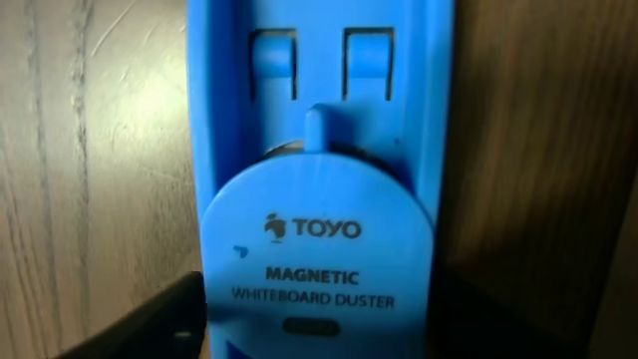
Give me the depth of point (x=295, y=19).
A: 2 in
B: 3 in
B
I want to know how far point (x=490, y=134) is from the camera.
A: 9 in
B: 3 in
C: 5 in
B
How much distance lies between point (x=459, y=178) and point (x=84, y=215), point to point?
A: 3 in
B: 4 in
B
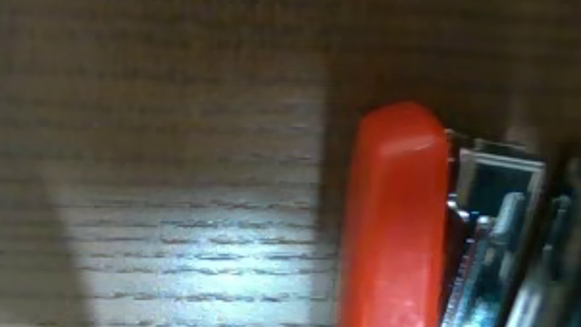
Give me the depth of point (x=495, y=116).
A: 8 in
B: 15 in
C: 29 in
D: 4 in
D
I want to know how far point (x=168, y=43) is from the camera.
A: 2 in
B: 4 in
B
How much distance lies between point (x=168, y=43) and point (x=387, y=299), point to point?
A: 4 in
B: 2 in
B
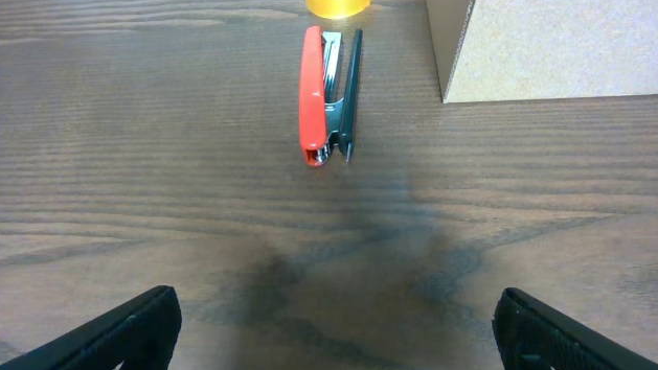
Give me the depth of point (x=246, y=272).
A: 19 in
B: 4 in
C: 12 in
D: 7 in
D
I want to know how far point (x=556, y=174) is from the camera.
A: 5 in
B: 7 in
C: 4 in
B
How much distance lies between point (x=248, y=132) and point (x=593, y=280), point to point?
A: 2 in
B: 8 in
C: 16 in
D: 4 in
B
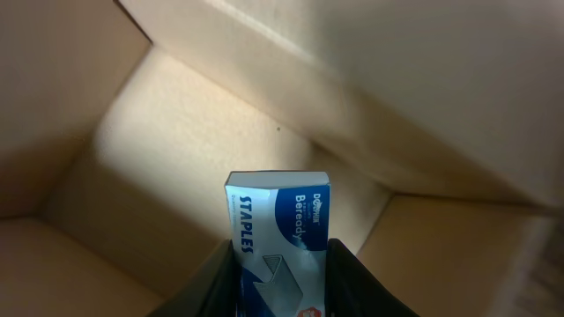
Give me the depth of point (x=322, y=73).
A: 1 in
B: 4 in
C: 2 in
B
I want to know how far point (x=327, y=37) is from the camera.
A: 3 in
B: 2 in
A
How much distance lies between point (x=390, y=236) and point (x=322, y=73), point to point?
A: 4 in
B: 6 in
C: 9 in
A
